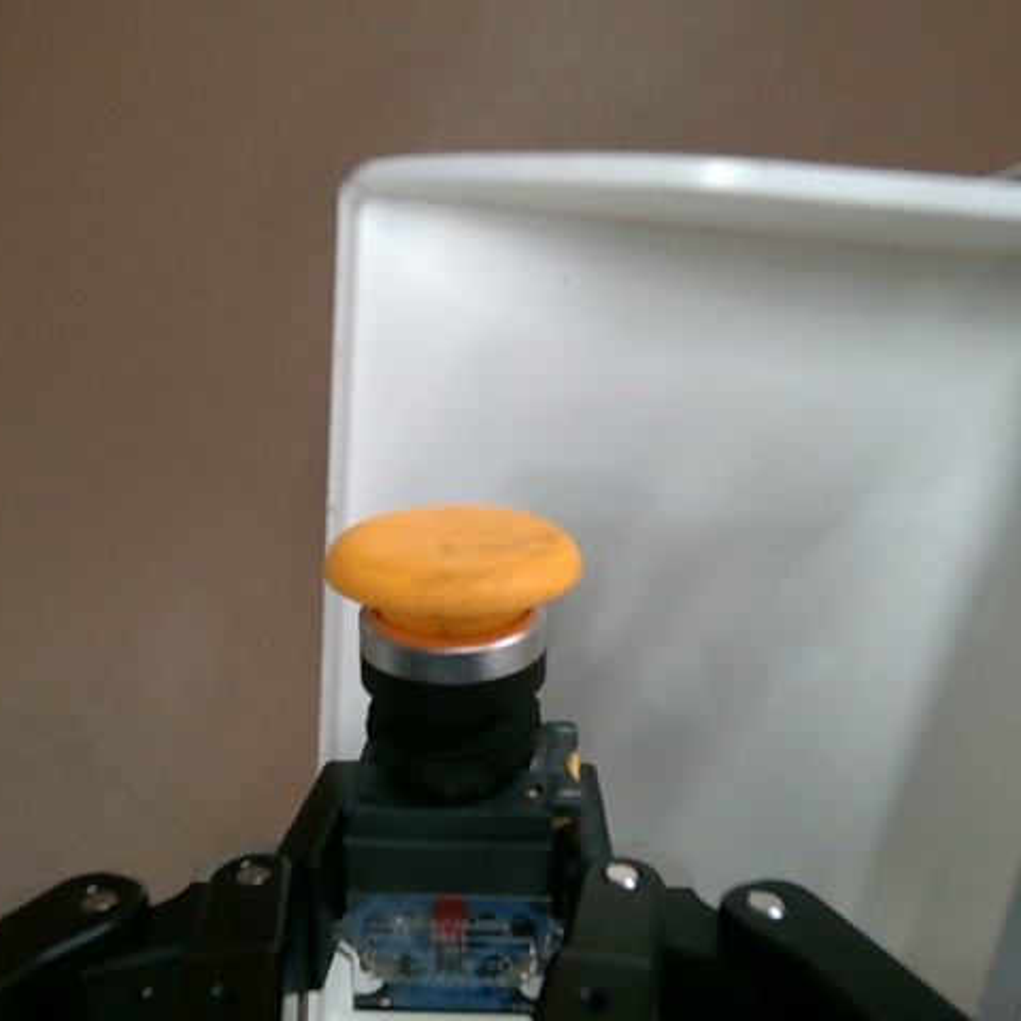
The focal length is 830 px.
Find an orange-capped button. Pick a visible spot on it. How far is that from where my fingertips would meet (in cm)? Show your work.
Where the fingertips would meet: at (463, 813), depth ≈ 16.4 cm
Orange-capped button: at (449, 575), depth ≈ 12.6 cm
Forward = object depth - fingertip depth = 12.6 - 16.4 = -3.8 cm
Right of the fingertips ≈ 0.0 cm
Down from the fingertips ≈ -5.0 cm
Total distance = √(forward² + right² + down²) = √((-3.8)² + 0.0² + (-5.0)²) = 6.3 cm
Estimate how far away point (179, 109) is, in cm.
39.6
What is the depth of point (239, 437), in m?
0.437
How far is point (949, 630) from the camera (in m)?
0.211
